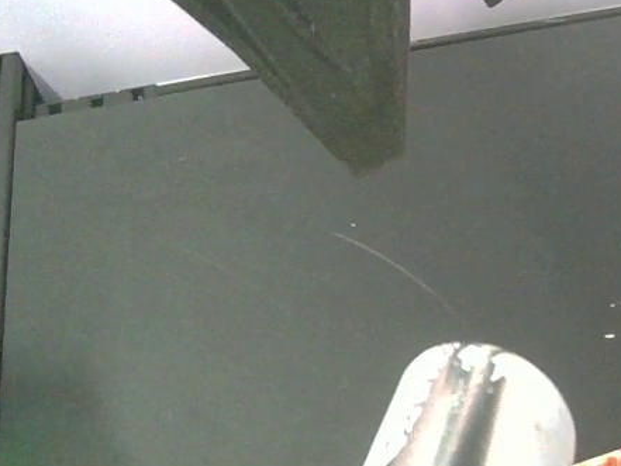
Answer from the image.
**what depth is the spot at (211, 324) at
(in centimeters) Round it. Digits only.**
34

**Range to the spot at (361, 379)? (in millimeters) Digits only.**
314

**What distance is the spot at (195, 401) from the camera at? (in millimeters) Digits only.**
316

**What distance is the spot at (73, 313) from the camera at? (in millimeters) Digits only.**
356

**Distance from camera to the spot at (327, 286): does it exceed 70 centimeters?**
No

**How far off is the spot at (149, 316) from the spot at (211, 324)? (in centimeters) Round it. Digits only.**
3

